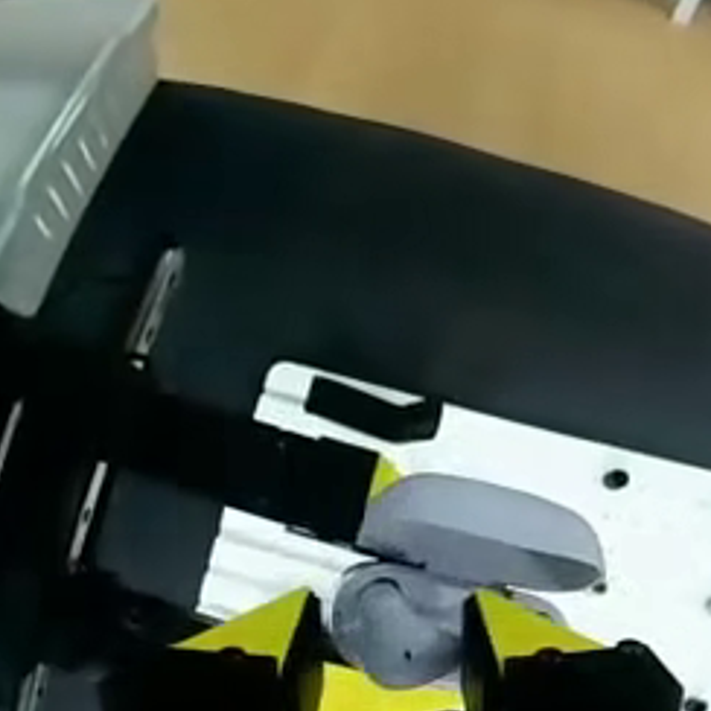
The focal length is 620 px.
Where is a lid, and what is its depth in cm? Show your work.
Position in the image: (488, 534)
Opposite edges: (369, 506), (605, 570)
Span in pixels = sqrt((605 - 369)^2 + (570 - 506)^2) = 245 px
Real span ≈ 4.6 cm
Depth = focal length * real span / span in pixels = 620 * 4.6 / 245 = 11.6 cm
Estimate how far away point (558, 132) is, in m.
1.368
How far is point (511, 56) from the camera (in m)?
1.440
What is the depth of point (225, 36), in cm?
139.3
